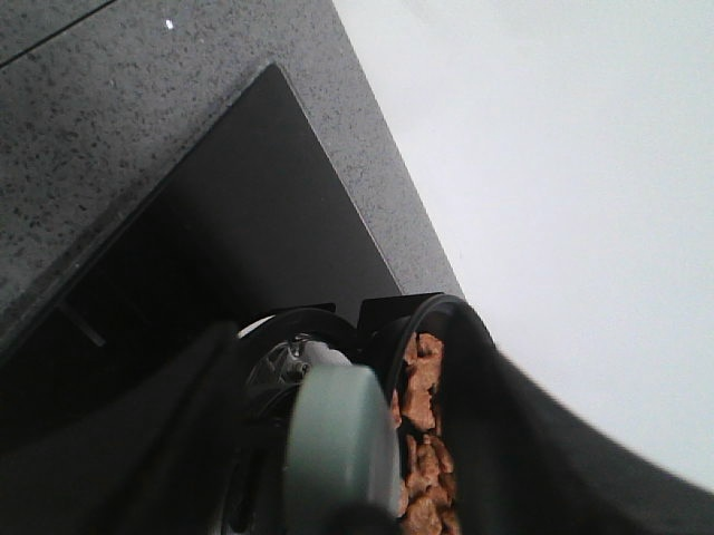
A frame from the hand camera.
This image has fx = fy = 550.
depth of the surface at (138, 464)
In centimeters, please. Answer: approximately 7.1 centimeters
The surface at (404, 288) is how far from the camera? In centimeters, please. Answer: approximately 39.7 centimeters
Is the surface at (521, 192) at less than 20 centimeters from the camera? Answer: nope
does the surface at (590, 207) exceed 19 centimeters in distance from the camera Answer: yep
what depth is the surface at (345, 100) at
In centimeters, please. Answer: approximately 35.9 centimeters
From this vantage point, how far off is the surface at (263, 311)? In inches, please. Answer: approximately 10.0 inches
